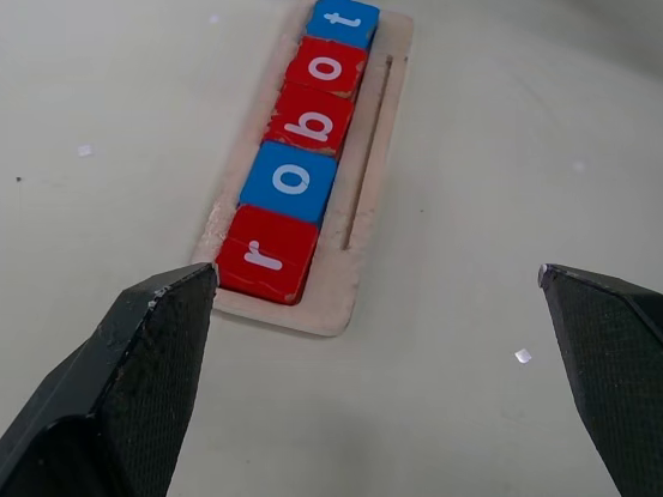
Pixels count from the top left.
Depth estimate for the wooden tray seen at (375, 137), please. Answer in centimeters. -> 20.4 cm from the camera.
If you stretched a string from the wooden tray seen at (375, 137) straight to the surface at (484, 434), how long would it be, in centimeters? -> My estimate is 12.4 cm.
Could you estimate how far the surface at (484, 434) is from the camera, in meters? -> 0.152 m, roughly.
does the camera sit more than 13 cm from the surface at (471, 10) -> yep
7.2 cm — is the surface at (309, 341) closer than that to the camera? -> nope
